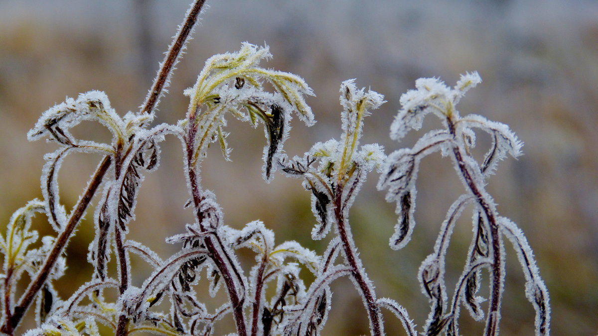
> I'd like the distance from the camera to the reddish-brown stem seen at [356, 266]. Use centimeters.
18.2cm
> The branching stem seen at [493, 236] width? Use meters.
0.003m
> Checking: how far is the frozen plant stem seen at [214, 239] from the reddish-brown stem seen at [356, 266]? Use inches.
2.0in
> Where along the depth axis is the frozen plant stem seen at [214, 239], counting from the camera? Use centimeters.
17.7cm
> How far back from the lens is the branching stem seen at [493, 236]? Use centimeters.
17.1cm
